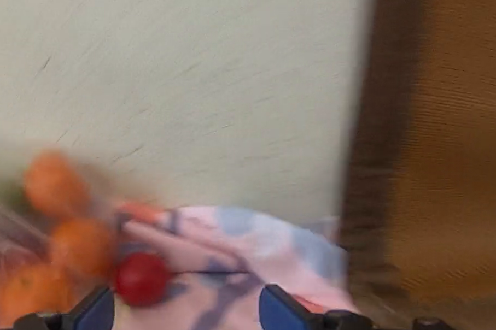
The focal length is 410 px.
What gripper opening do I need for the small red fruit? (in cm)
Answer: About 2.6 cm, judging by the image.
distance camera the small red fruit
(in cm)
Answer: Approximately 18.9 cm.
